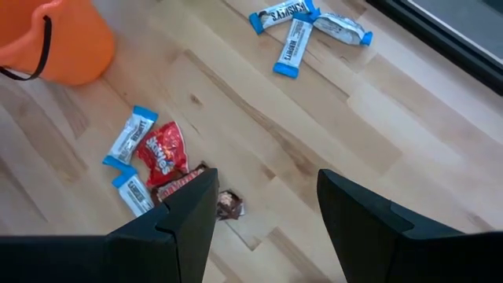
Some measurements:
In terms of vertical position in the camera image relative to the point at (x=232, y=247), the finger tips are further up.
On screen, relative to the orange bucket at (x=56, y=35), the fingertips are lower.
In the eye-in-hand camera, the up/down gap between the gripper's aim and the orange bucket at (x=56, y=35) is 6.5 centimetres up.
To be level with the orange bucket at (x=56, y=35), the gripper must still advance 19.8 centimetres.
